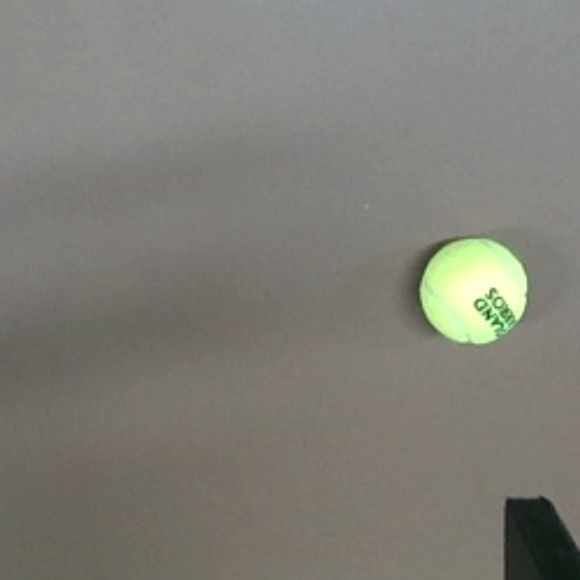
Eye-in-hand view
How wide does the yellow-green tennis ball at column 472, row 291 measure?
Close to 6.6 centimeters.
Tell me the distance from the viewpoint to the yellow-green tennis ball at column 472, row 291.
The camera is 56.2 centimeters from the yellow-green tennis ball at column 472, row 291.
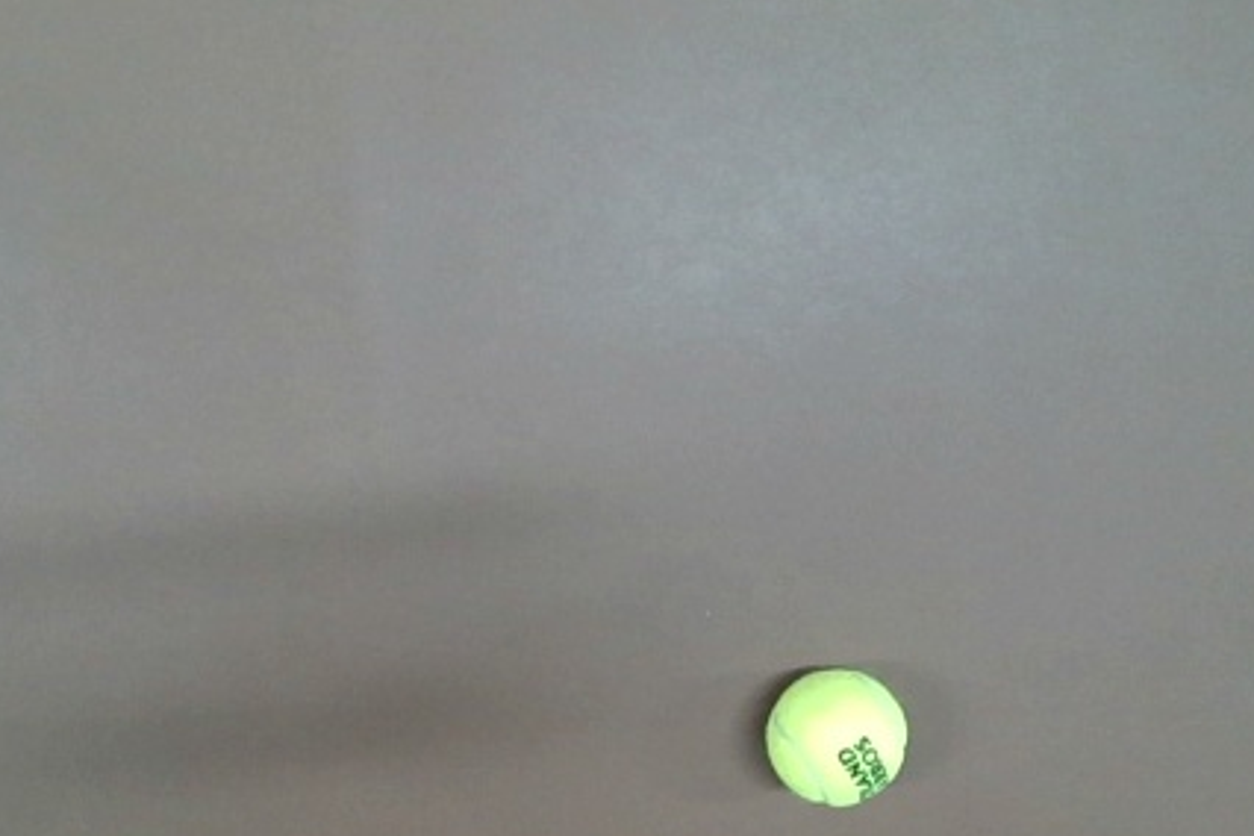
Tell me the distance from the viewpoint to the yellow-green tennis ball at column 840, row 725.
The camera is 55.1 centimeters from the yellow-green tennis ball at column 840, row 725.
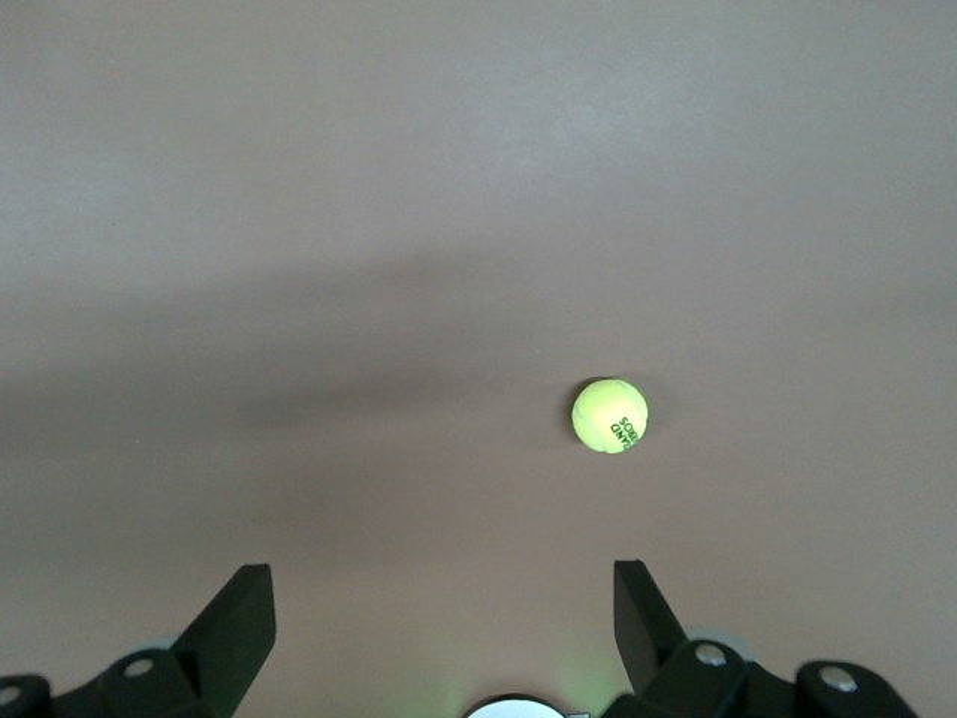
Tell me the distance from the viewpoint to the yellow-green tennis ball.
The camera is 51.5 centimeters from the yellow-green tennis ball.
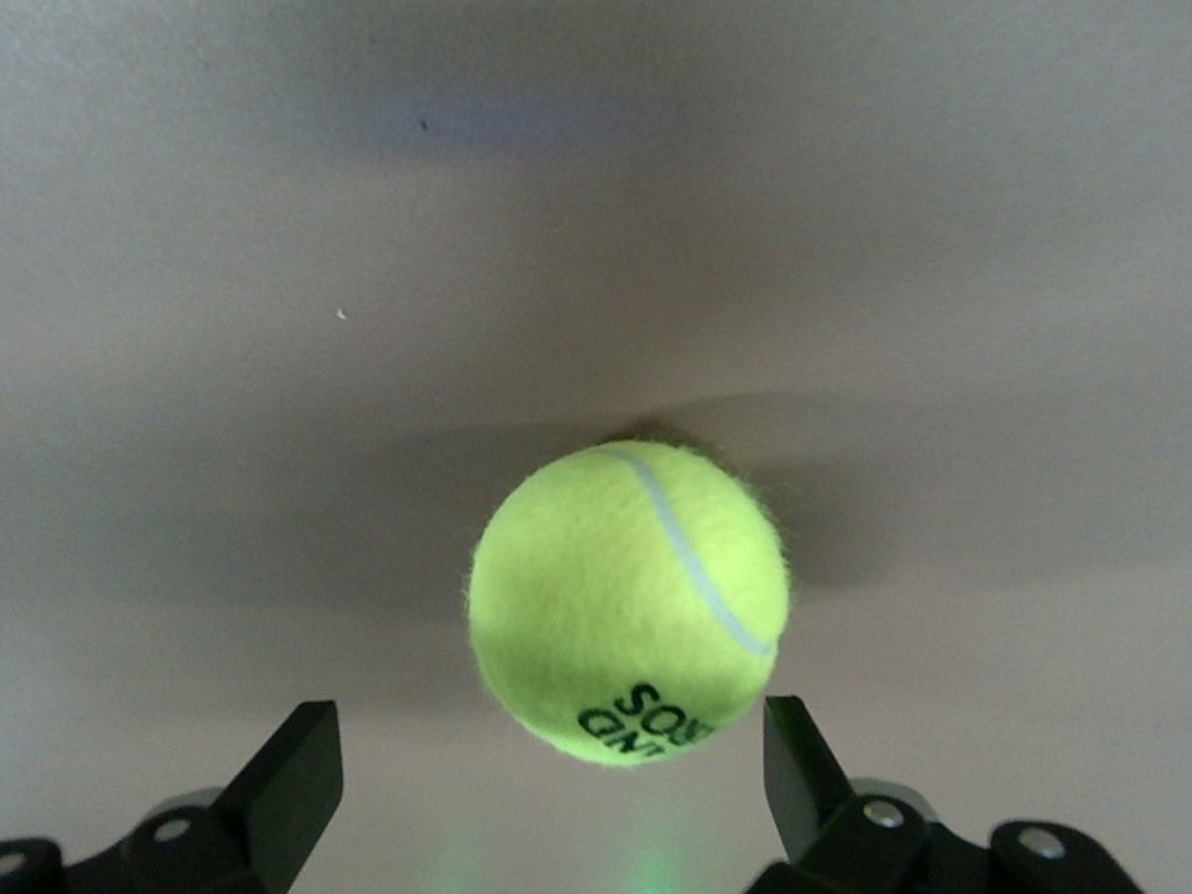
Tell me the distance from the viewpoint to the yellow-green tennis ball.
The camera is 13.1 centimeters from the yellow-green tennis ball.
